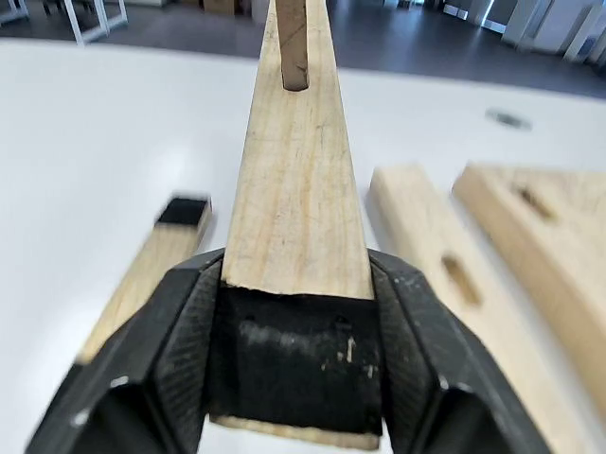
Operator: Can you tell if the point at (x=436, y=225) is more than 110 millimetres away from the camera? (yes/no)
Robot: Yes
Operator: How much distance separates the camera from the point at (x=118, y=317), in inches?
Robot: 5.2
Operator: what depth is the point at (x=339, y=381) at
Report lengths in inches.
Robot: 2.7
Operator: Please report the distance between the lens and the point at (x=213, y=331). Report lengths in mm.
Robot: 76
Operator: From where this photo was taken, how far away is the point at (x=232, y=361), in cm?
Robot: 7.3
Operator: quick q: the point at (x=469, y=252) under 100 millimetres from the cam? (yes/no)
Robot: No
